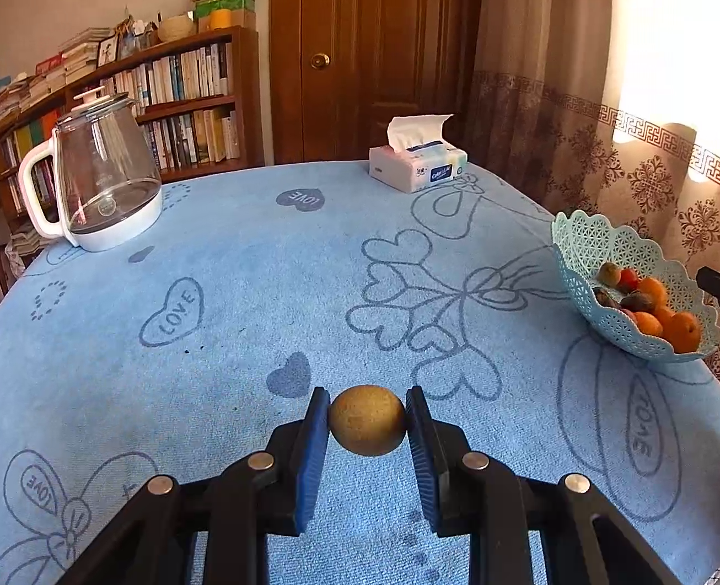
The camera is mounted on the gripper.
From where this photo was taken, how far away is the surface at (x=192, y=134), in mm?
1107 mm
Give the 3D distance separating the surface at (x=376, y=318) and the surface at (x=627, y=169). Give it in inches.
28.5 in
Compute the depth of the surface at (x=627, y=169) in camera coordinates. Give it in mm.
552 mm
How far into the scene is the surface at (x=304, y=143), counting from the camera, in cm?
132.7 cm
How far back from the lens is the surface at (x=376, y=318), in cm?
26.3 cm
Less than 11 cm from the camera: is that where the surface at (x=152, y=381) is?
no
